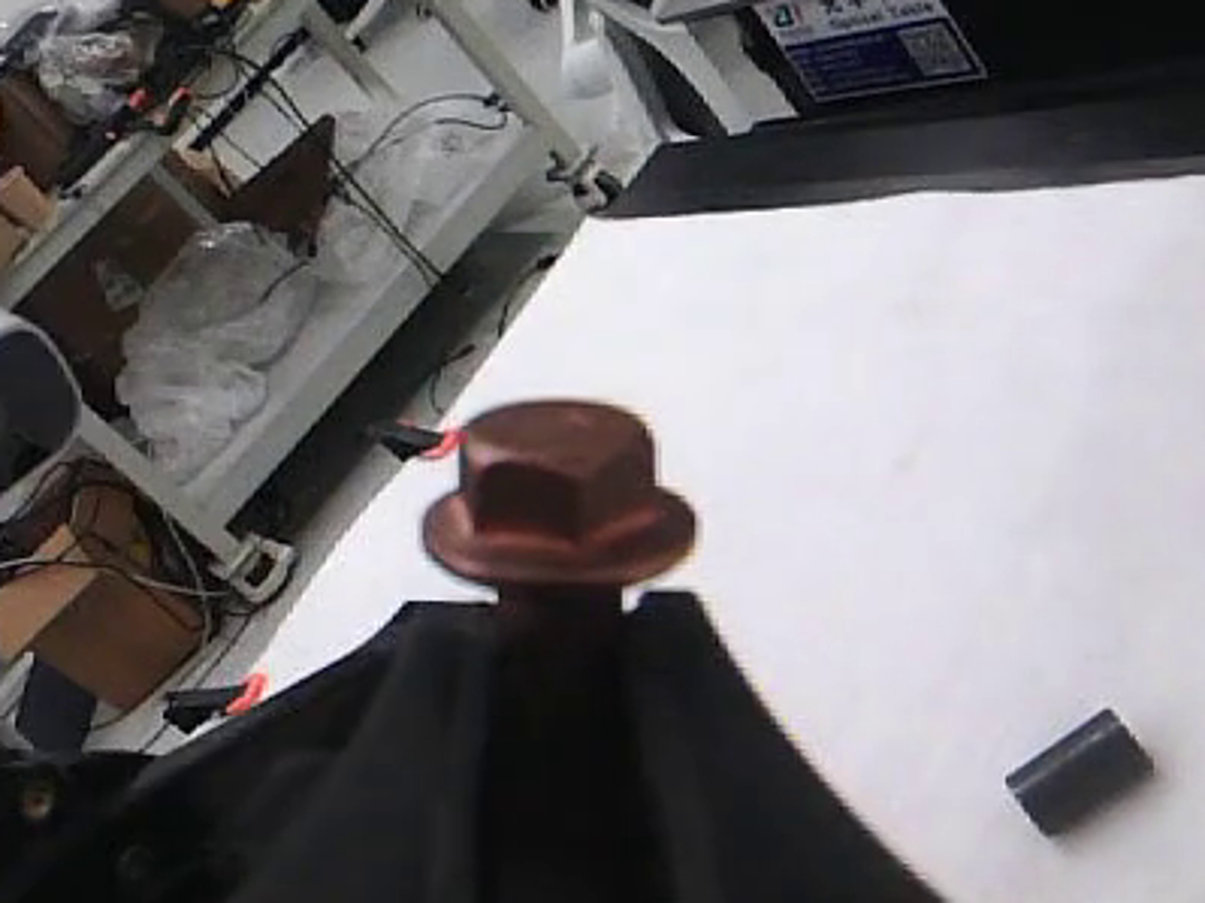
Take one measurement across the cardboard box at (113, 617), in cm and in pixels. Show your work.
Actual size ~ 32.0 cm
Opposite edges: (37, 551), (174, 670)
Size in the image = sqrt((174 - 37)**2 + (670 - 551)**2) = 181 px
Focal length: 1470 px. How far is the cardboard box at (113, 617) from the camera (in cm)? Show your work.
Distance from the camera = focal length * actual size / size in the image = 1470 * 32.0 / 181 = 259.9 cm
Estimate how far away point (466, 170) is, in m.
2.982
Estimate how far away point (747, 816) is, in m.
0.088
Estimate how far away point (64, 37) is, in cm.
246.5
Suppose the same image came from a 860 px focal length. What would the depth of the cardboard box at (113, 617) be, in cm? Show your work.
Distance from the camera = focal length * actual size / size in the image = 860 * 32.0 / 181 = 152.0 cm
